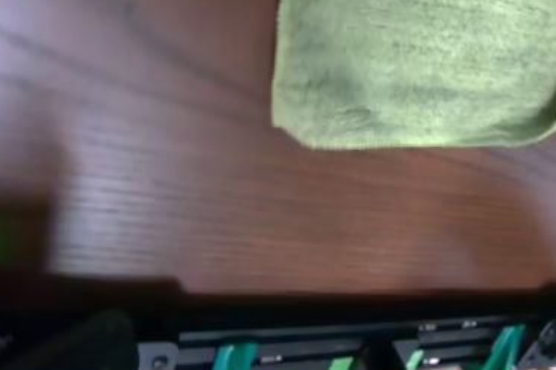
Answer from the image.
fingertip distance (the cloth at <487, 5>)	0.199 m
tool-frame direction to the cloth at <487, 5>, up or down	up
